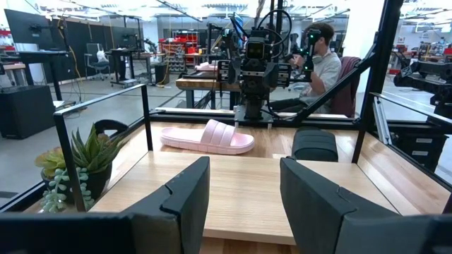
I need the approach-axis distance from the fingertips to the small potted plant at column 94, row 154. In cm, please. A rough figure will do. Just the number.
22
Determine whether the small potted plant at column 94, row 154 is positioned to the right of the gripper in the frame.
Nope.
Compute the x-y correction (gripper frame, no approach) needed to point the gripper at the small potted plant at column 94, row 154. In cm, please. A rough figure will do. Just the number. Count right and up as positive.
[-22, -10]
